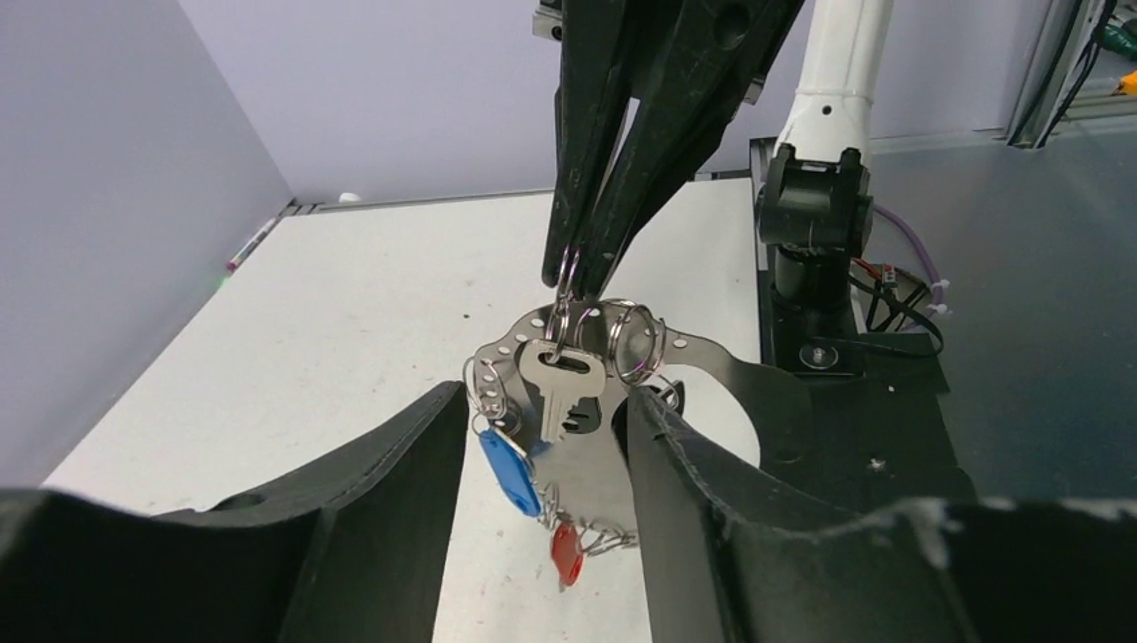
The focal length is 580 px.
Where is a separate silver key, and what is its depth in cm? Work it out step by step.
Location: (570, 381)
Edge pixels: (541, 391), (604, 371)
Span in the image = √((604 - 541)² + (391 - 371)²) = 66 px
True span ≈ 1.9 cm
Depth = focal length · true span / span in the image = 580 · 1.9 / 66 = 16.7 cm
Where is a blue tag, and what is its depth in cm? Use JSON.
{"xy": [507, 462], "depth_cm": 17.5}
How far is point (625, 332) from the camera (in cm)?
16.3
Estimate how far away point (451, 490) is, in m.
0.128
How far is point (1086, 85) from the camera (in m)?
0.711
